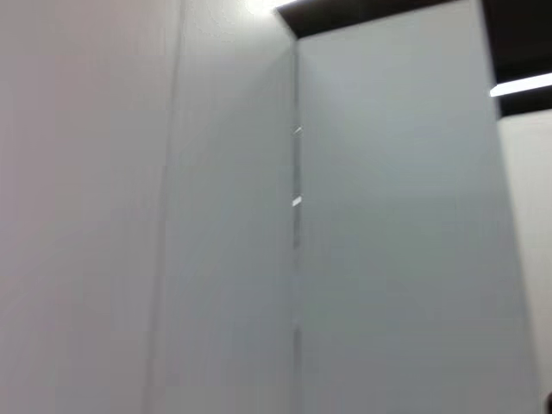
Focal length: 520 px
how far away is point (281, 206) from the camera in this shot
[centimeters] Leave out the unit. 104.9
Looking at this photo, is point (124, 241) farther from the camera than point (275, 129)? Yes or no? No.
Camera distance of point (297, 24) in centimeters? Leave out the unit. 339.1
